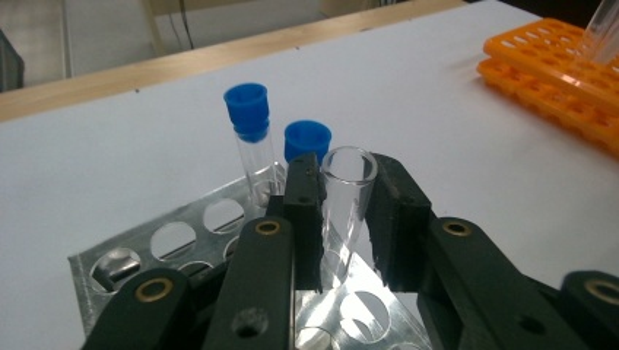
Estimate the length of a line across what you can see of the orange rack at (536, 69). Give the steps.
Physical size ~ 7.7 cm
Opposite edges: (543, 116), (579, 48)
Apparent size = sqrt((579 - 543)**2 + (116 - 48)**2) = 77 px
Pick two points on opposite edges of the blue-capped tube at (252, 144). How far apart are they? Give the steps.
Physical size ~ 1.4 cm
Opposite edges: (238, 149), (270, 140)
Apparent size = sqrt((270 - 238)**2 + (149 - 140)**2) = 33 px
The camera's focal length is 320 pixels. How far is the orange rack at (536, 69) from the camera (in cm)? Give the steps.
Depth = focal length * physical size / apparent size = 320 * 7.7 / 77 = 32.0 cm
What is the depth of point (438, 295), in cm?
7.2
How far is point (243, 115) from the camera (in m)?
0.118
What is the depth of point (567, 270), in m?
0.211
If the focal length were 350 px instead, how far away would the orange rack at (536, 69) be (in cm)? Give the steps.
Depth = focal length * physical size / apparent size = 350 * 7.7 / 77 = 35.0 cm
